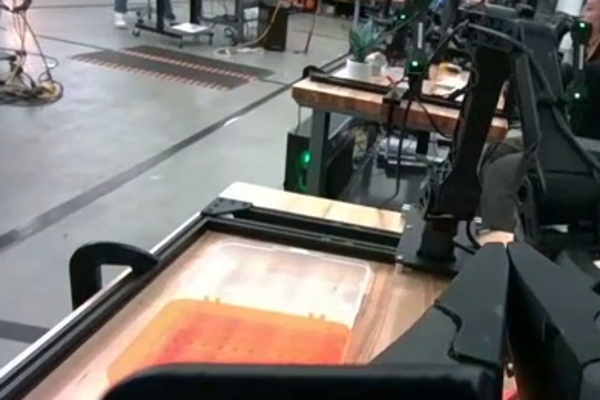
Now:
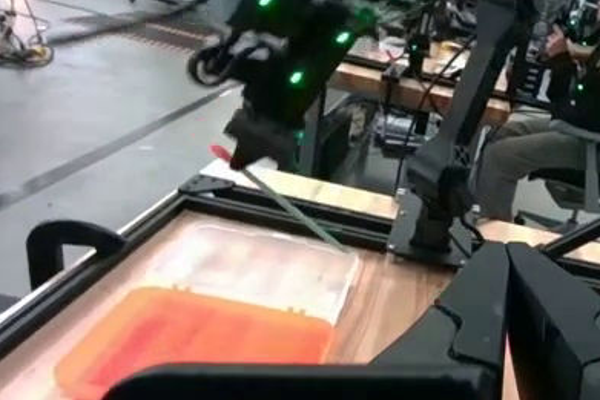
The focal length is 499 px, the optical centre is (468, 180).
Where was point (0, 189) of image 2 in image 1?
[12, 225]
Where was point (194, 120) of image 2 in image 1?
[200, 148]
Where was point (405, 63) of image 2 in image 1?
[406, 86]
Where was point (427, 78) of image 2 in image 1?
[426, 100]
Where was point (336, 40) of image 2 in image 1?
moved
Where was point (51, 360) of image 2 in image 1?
[101, 367]
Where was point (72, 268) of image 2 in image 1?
[112, 286]
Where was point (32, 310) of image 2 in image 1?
[80, 323]
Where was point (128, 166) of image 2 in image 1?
[138, 195]
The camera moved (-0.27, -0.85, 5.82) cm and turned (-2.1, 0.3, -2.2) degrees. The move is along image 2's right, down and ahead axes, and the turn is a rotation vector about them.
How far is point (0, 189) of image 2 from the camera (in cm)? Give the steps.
Match in image 1: (12, 225)
Lens distortion: too large to triangulate
Depth ≈ 216.2 cm
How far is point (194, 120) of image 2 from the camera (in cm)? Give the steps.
Match in image 1: (200, 148)
Lens distortion: small
Corrected for the turn = (200, 148) rotated by (2.1, -0.3, 2.2) degrees = (197, 119)
Shift in x = 197 - 194 = 3 px, too small to triangulate
Depth ≈ 322.4 cm
